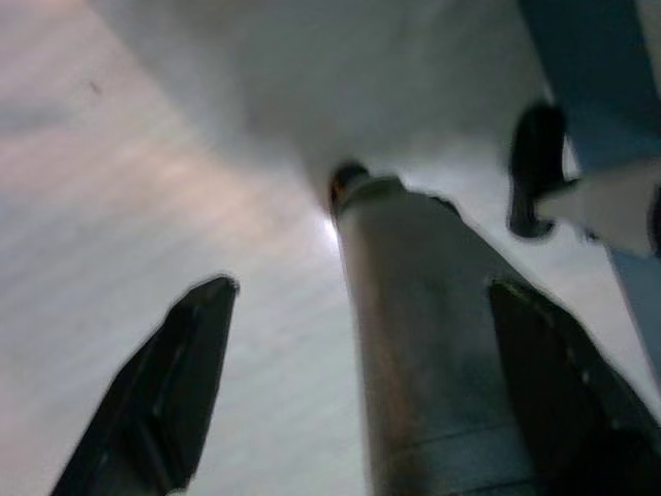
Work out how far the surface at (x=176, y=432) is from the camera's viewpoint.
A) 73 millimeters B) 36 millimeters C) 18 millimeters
A) 73 millimeters

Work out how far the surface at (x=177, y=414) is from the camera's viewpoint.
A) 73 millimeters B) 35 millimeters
A) 73 millimeters

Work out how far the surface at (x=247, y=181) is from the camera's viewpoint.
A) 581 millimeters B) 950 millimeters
A) 581 millimeters

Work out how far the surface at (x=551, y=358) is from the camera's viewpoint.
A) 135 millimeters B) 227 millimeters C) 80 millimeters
C) 80 millimeters

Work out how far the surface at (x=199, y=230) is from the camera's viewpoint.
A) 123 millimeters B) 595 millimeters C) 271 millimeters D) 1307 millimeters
B) 595 millimeters

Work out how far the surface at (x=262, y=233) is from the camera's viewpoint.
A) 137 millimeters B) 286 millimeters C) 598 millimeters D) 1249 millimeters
C) 598 millimeters

